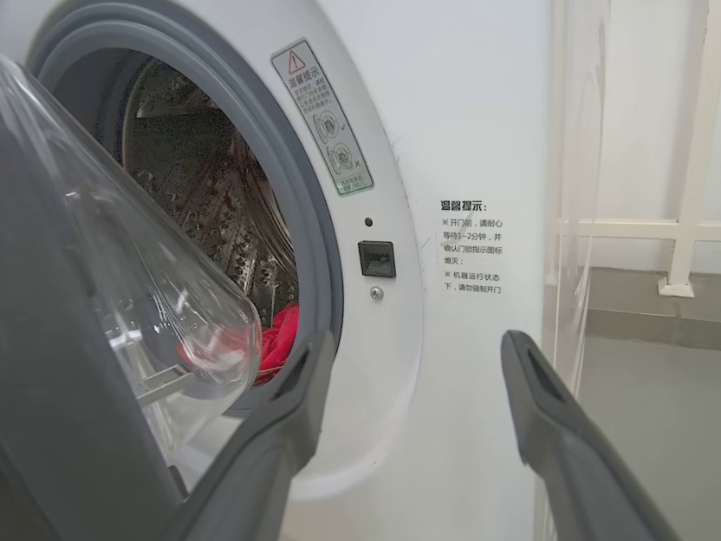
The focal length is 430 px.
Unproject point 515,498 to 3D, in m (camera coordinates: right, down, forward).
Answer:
(0.097, 0.144, 0.248)

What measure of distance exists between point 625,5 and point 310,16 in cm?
104.8

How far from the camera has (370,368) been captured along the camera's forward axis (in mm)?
294

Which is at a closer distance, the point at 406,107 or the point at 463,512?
the point at 406,107

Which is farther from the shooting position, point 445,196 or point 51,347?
point 445,196

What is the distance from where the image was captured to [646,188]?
1003 mm

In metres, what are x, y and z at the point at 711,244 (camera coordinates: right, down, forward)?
(0.912, -0.072, 1.015)

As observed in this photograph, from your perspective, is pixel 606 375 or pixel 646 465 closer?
pixel 646 465

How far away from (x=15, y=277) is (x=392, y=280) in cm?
18.1

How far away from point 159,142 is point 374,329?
1.556 feet

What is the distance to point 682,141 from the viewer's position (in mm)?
935

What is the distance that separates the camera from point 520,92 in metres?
0.172

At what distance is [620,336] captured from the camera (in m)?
0.965

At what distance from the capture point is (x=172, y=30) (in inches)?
10.81

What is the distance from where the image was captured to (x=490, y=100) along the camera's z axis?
0.585 ft

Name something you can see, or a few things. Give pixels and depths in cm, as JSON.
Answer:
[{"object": "washing machine", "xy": [457, 135], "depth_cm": 19.1}]

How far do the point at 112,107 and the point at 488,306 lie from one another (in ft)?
1.351

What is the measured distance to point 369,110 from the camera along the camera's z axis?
0.723 ft
